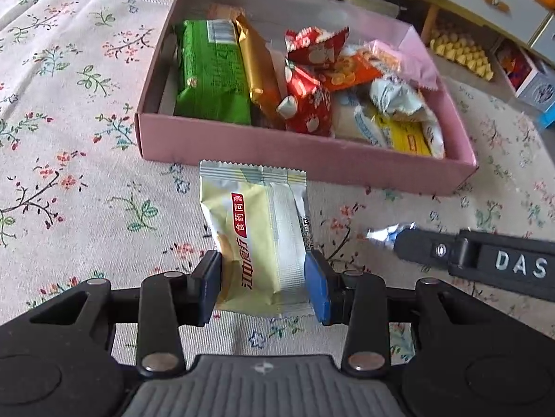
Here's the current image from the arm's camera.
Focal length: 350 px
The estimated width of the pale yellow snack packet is 4 centimetres.
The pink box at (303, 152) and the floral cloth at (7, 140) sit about 21 centimetres from each other.
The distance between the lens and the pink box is 22 centimetres.
